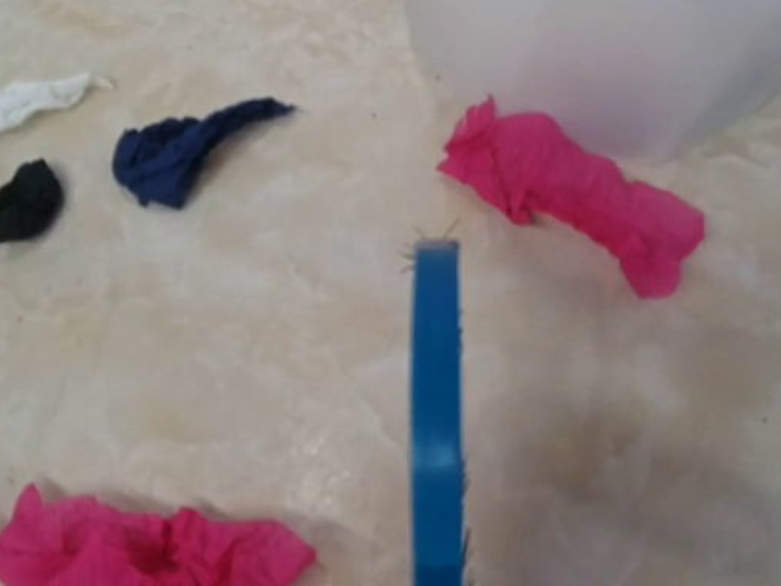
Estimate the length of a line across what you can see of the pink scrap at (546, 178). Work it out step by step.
Real size ≈ 9.5 cm
Edges: (458, 124), (680, 262)
Size in the image = √((680 - 458)² + (262 - 124)²) = 261 px
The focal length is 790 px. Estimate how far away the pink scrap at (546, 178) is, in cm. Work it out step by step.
Distance = focal length × real size / size in the image = 790 × 9.5 / 261 = 28.8 cm
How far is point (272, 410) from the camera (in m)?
0.249
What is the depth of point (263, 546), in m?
0.212
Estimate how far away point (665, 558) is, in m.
0.229
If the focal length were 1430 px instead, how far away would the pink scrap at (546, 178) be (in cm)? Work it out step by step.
Distance = focal length × real size / size in the image = 1430 × 9.5 / 261 = 52.0 cm
